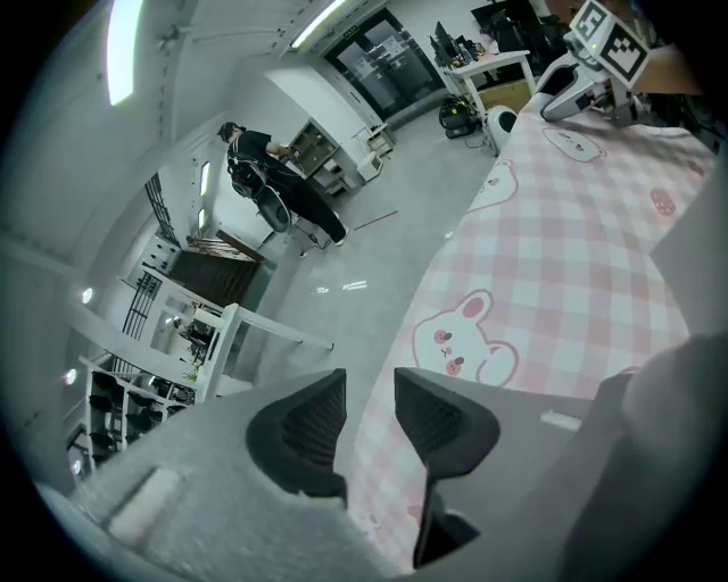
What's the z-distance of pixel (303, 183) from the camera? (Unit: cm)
approximately 134.8 centimetres
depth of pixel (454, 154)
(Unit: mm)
approximately 1385 millimetres
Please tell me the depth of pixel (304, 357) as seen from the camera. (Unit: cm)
approximately 113.4 centimetres
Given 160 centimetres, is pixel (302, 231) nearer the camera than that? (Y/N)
N
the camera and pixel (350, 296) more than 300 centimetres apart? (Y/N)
N
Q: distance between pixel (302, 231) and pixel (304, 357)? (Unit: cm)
approximately 171.7 centimetres
